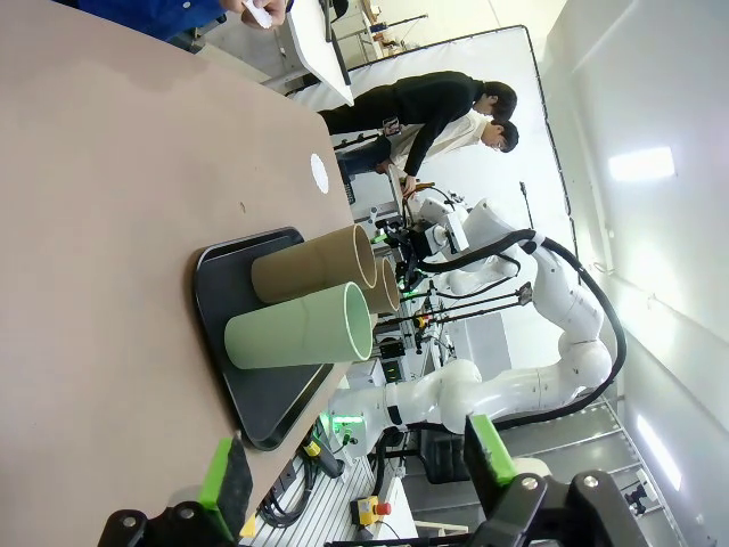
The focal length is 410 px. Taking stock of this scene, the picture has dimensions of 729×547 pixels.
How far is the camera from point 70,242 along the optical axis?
274mm

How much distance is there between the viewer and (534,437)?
12.030 feet

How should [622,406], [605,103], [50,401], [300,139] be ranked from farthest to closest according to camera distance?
1. [622,406]
2. [605,103]
3. [300,139]
4. [50,401]

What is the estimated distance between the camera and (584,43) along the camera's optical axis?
3097 mm

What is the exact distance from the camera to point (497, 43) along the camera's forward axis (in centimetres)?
284.5

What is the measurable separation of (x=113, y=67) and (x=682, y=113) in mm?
3267

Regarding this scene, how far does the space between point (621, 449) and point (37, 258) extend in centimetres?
460.4

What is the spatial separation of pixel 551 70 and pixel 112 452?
4.902 meters

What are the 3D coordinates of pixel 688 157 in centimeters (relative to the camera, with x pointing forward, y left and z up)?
(220.5, -239.1, 90.2)

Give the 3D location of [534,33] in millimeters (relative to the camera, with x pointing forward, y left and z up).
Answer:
(3611, -1909, 2684)

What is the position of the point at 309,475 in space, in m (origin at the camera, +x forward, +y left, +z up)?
(0.840, 0.106, -0.424)

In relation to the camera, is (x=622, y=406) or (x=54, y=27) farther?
(x=622, y=406)

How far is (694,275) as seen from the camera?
243.9 centimetres

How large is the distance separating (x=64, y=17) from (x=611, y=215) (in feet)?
14.551

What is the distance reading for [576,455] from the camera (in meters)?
3.405

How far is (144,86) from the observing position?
1.280 feet

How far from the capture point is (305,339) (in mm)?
412

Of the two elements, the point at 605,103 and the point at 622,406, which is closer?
the point at 605,103

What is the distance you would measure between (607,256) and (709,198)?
186.9cm

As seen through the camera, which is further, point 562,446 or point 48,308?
point 562,446

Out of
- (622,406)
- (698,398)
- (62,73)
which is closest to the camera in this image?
(62,73)

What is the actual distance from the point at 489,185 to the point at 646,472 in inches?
128.13

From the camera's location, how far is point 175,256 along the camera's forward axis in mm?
411
